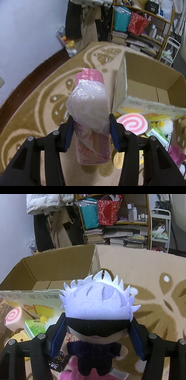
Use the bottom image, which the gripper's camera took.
Q1. Can you estimate how far the point at (110, 353) is from the black blindfold @ (97, 327)?
A1. Estimated: 3.4 cm.

Q2. At what distance from the camera does the black blindfold @ (97, 327) appear?
A2. Roughly 8.9 cm from the viewpoint.

Q3. How far apart are the patterned beige rug @ (177, 310) and the box @ (55, 268) in real space, point to point?
A3. Approximately 34.8 cm.

Q4. The box @ (55, 268) — depth?
A4. That's 31.0 cm.

